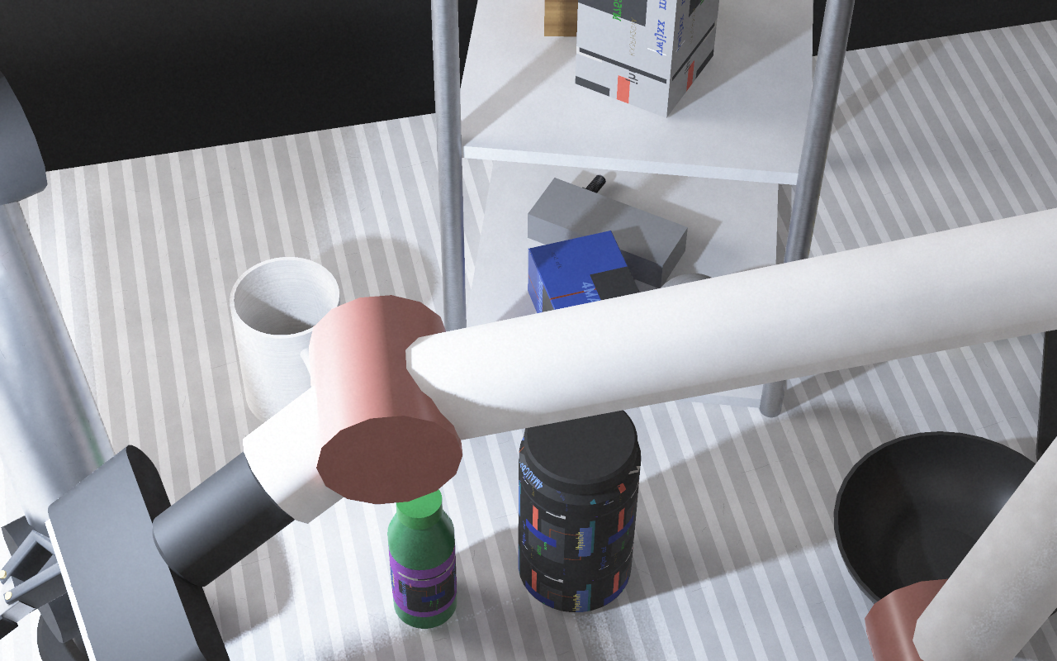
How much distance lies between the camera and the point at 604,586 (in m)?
1.258

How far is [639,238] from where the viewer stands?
57.59 inches

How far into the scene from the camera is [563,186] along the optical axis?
150.0cm

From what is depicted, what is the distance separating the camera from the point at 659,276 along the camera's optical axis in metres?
1.455

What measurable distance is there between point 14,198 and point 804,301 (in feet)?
1.463

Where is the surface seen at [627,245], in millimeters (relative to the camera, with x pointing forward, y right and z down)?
(1457, 78, -67)

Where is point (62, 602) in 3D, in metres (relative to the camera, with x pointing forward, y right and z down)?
(1.122, -0.283, 0.165)

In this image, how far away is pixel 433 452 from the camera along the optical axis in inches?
36.08

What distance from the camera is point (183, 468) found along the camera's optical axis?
4.461 feet

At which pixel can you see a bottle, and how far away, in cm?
(423, 562), 121.0 cm

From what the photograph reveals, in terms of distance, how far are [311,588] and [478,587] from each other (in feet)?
0.383

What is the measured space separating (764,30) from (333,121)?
21.71 inches

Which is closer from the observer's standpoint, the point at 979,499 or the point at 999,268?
the point at 999,268

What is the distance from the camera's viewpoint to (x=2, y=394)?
1.066 m

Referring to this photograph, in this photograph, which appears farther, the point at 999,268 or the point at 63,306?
the point at 63,306

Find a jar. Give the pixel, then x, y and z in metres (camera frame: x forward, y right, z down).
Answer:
(578, 510), at (1.182, 0.032, 0.115)

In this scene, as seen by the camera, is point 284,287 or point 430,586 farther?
point 284,287

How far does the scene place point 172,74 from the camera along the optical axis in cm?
164.8

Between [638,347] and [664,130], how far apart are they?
0.390m
